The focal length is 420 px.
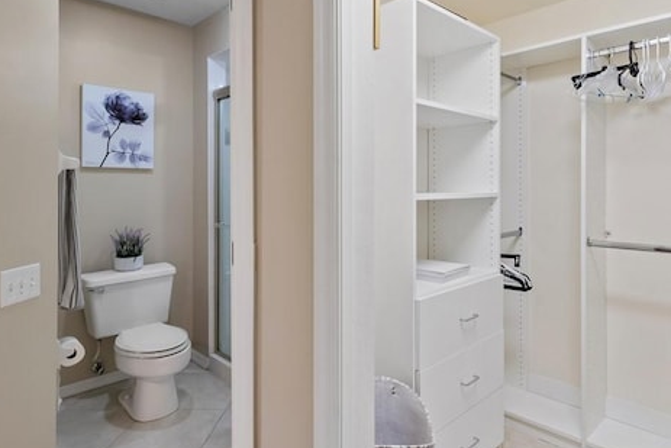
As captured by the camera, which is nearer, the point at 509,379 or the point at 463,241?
the point at 463,241

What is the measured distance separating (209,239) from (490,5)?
2385 mm

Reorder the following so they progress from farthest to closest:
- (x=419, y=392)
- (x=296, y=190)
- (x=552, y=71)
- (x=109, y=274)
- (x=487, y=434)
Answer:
(x=109, y=274) → (x=552, y=71) → (x=487, y=434) → (x=419, y=392) → (x=296, y=190)

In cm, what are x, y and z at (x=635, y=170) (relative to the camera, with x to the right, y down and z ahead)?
(158, -28, 206)

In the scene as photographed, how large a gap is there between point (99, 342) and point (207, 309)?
0.67 m

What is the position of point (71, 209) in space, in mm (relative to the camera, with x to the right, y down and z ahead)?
(-1315, -81, 2264)

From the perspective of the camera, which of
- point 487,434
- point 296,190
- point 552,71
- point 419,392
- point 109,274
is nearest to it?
point 296,190

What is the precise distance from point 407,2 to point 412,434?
161cm

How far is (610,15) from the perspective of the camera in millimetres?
2009

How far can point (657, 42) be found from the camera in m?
1.73

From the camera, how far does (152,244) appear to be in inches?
121

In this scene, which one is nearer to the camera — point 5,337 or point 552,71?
point 5,337

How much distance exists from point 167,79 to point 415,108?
2176 mm

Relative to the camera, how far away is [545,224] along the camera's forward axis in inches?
95.5

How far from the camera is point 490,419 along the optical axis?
196 cm

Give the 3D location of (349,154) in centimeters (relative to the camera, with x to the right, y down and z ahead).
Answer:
(3, -15, 88)

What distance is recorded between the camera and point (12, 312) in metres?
1.68

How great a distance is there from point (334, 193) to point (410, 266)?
0.82m

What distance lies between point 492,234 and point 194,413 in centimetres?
198

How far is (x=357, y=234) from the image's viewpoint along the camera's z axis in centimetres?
91

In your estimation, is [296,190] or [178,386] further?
[178,386]

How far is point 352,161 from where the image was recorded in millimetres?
890

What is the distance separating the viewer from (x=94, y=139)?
109 inches
